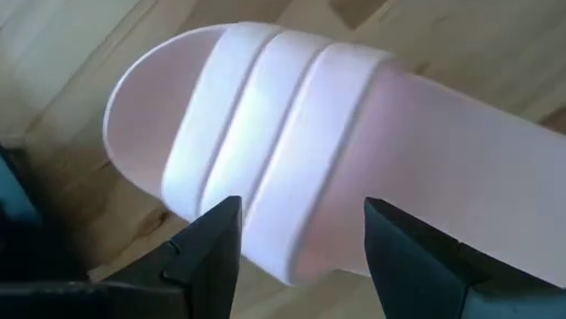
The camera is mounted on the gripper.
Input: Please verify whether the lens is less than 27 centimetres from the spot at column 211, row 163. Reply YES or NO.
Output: YES
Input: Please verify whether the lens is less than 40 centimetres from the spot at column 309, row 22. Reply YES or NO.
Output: YES
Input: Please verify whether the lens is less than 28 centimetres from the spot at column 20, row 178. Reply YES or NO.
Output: YES
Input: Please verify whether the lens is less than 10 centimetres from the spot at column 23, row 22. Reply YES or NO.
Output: NO
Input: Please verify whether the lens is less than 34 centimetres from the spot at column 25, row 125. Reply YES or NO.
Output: YES
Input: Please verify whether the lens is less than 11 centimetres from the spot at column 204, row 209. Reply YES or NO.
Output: NO
